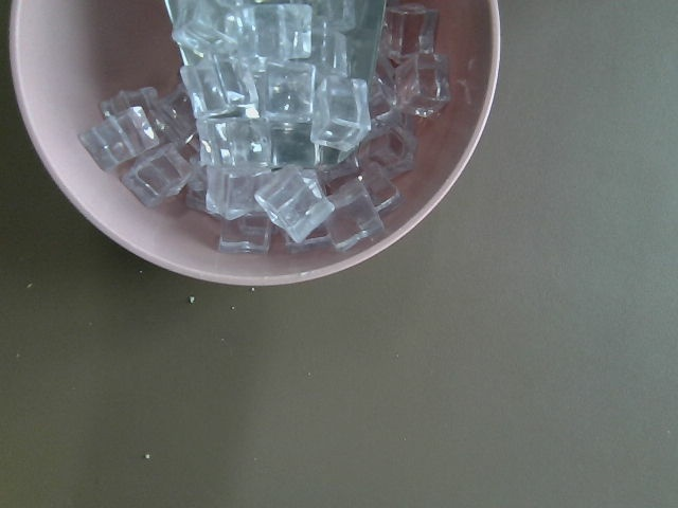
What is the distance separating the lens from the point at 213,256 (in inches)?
8.66

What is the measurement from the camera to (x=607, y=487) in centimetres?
28.9

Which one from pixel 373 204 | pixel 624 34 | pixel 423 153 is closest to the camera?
pixel 373 204

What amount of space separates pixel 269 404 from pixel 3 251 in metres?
0.180

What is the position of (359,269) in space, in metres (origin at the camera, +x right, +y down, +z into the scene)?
(0.012, 0.010, 0.287)

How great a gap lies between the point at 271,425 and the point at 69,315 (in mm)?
135

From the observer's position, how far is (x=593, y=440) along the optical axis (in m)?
0.289

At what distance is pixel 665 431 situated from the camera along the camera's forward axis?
0.289 metres

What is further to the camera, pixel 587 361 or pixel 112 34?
pixel 587 361

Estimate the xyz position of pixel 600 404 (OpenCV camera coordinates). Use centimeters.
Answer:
(15.4, 9.0, 28.9)

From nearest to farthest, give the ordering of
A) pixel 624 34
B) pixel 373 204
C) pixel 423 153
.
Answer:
pixel 373 204 → pixel 423 153 → pixel 624 34

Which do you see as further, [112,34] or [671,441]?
[671,441]

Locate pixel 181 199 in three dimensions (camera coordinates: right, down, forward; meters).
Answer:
(-0.078, -0.026, 0.243)

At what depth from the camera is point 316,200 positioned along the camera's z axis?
201 millimetres

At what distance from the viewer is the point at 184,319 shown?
28.7 cm

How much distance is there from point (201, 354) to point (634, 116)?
0.950ft

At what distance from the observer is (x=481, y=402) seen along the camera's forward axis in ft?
0.947

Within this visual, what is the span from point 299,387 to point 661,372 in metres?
0.215

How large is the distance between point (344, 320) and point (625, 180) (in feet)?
0.605

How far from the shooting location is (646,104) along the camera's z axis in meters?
0.286

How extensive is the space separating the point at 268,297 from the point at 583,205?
19.3 centimetres

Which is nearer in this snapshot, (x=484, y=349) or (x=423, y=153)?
(x=423, y=153)

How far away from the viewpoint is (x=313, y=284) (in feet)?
0.942
